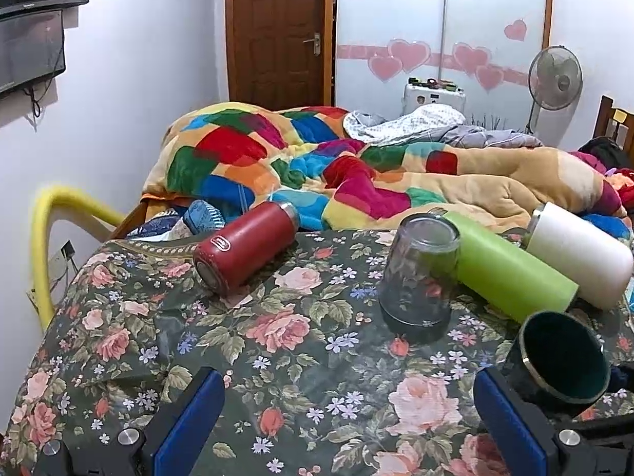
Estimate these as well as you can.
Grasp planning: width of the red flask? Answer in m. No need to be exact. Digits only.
0.06
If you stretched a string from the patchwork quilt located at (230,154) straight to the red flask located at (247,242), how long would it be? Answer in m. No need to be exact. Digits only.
0.46
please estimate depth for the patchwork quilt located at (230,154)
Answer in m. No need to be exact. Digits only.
0.65
